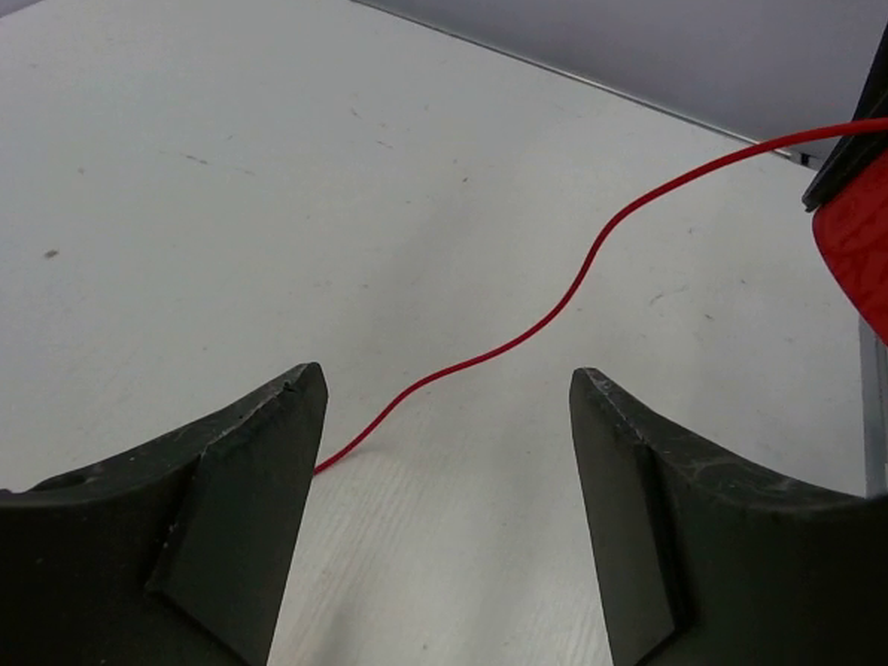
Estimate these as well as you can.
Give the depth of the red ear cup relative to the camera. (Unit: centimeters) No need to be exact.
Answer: approx. 13 centimetres
